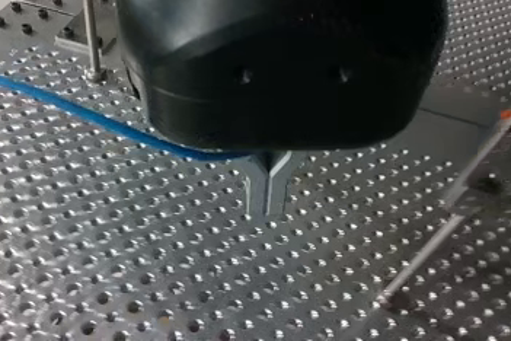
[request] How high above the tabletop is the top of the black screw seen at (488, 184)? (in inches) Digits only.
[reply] 4.9
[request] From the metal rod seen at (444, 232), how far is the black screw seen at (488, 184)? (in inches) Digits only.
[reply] 1.6
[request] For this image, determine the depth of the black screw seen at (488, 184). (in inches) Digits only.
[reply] 8.3
